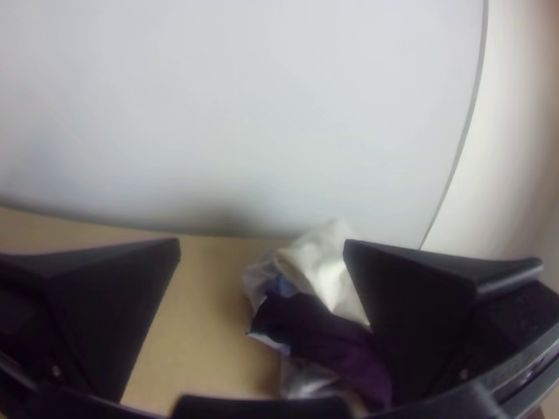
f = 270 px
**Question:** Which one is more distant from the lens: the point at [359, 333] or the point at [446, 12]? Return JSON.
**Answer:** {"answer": "point at [446, 12]"}

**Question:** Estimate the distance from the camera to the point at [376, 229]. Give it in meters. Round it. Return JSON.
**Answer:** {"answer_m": 0.71}

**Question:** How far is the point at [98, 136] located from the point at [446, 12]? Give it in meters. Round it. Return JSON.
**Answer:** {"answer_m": 0.84}

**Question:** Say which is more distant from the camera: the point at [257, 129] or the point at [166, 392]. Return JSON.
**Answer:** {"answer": "point at [257, 129]"}

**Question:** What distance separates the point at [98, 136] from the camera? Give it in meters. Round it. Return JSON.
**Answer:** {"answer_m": 0.47}

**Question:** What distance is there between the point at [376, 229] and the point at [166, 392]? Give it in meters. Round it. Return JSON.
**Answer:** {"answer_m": 0.63}

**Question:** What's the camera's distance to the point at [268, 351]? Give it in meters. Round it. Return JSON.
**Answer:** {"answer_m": 0.32}

